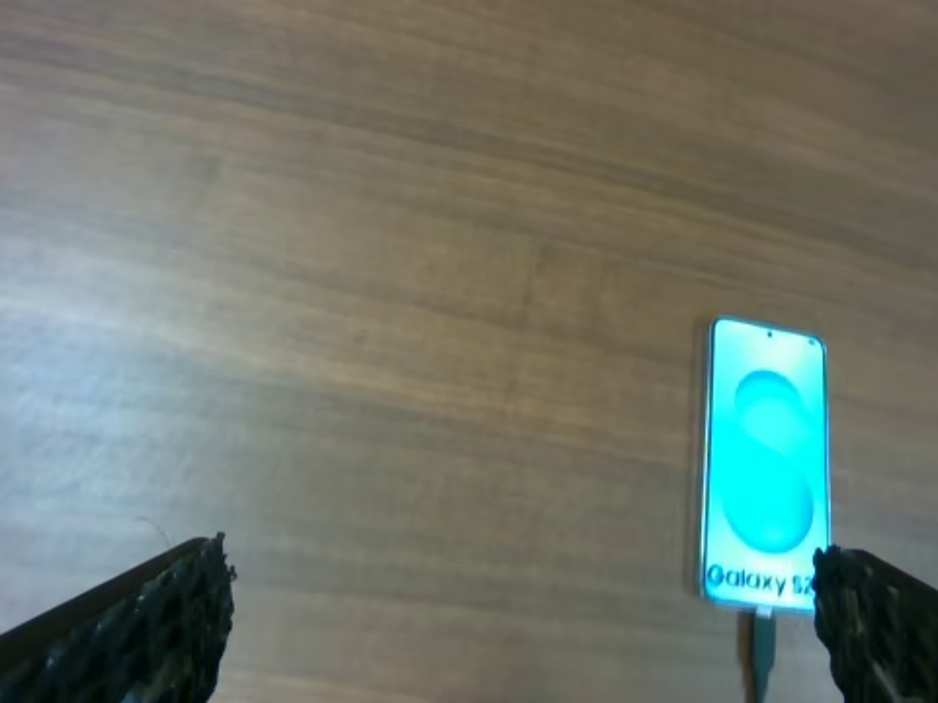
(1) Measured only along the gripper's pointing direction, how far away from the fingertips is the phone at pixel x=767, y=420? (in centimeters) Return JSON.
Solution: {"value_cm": 21.3}
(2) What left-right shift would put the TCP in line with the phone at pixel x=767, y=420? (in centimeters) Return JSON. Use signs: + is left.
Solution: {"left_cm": -12.1}
